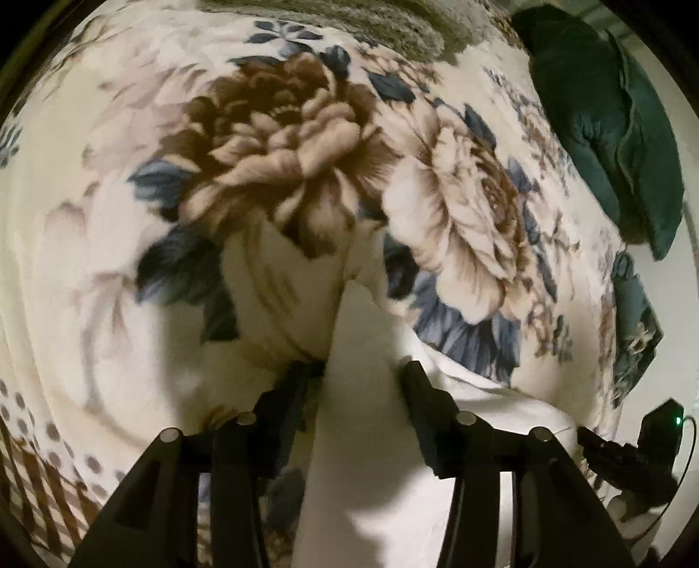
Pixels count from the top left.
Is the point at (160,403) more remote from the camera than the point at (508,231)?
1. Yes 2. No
2.

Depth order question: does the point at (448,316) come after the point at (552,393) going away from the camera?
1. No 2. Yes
1.

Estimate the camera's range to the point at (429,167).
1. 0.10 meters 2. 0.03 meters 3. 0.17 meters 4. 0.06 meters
3.

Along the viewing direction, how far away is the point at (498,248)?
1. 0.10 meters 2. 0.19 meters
2.

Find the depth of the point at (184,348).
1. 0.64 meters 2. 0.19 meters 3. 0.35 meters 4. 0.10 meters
4.

